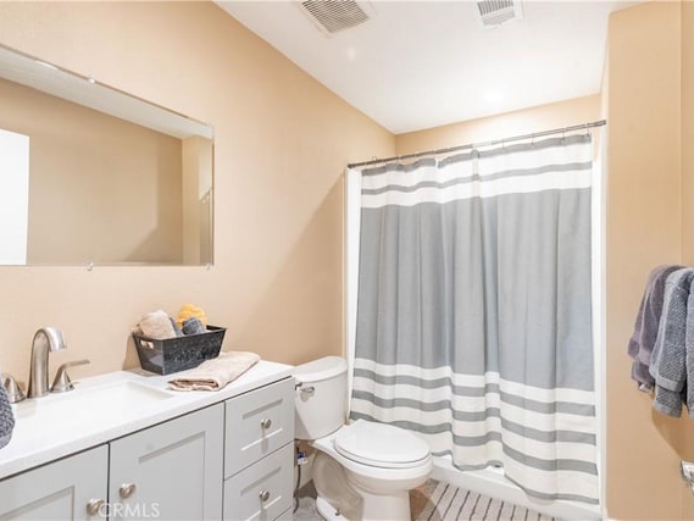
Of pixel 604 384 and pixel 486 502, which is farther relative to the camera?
pixel 486 502

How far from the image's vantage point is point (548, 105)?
101 inches

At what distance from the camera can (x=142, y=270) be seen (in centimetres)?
141

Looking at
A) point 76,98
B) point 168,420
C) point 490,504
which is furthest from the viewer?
point 490,504

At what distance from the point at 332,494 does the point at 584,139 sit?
7.35 ft

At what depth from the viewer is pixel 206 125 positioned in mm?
1635

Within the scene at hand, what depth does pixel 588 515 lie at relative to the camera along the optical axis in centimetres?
180

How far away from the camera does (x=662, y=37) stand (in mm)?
1543

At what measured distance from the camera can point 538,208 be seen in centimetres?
190

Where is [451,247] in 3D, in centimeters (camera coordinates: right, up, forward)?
(63, 8, 219)

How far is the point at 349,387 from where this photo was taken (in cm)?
251

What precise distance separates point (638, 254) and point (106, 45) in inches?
89.1

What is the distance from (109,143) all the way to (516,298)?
6.54 ft

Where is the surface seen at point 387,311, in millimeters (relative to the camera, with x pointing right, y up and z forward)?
(261, -329, 2344)

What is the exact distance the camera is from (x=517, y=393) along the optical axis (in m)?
1.94

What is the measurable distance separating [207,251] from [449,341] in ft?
4.76

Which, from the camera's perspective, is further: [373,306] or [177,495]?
[373,306]

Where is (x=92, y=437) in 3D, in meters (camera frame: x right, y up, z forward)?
(-0.59, -0.41, 0.86)

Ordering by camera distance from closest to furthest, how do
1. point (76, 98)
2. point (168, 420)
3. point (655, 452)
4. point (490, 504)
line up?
point (168, 420) → point (76, 98) → point (655, 452) → point (490, 504)

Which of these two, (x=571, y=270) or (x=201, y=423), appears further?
(x=571, y=270)

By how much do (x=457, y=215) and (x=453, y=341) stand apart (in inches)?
29.6

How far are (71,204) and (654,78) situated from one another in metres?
2.35

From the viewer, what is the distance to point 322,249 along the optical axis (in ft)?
7.75
